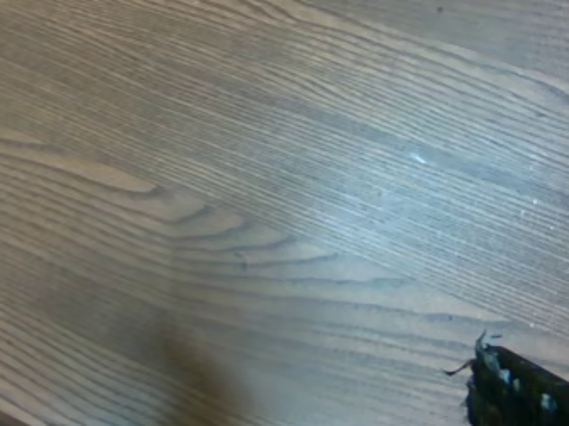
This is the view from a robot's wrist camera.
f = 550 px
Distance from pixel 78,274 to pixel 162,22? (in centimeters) 19.7
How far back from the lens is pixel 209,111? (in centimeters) 39.5
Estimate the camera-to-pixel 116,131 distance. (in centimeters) 39.5
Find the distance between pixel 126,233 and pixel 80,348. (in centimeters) 8.9
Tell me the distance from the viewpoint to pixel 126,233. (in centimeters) 39.1
